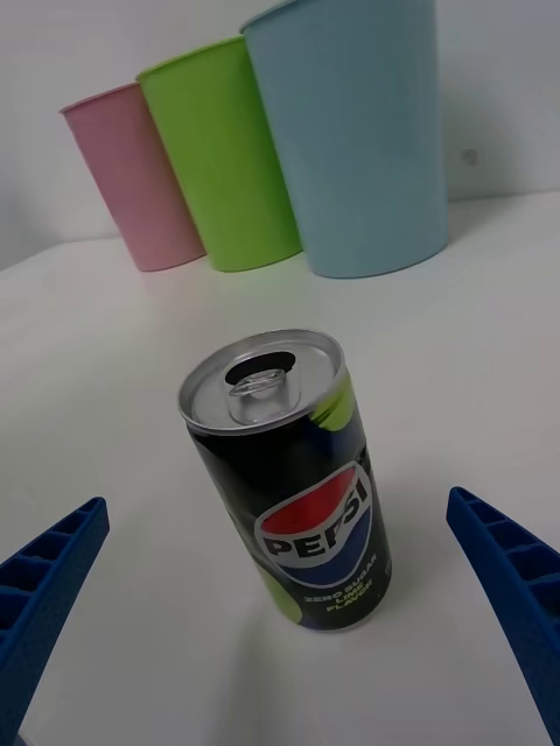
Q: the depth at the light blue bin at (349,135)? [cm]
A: ~36.7cm
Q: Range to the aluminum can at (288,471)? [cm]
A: ~12.5cm
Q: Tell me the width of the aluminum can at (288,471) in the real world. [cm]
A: ~5.1cm
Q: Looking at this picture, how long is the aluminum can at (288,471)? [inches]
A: ~4.4in
